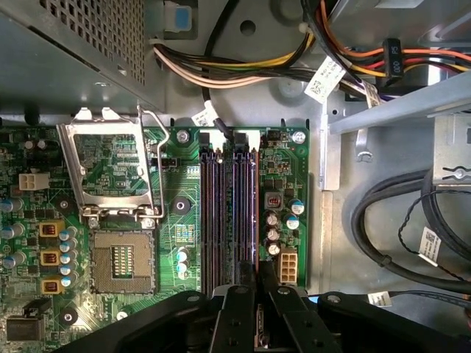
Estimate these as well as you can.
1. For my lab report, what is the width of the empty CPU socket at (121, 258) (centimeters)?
3.9 cm
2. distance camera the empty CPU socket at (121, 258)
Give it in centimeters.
18.5 cm
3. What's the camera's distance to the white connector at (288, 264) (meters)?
0.177 m
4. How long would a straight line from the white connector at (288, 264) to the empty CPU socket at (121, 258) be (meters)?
0.106 m
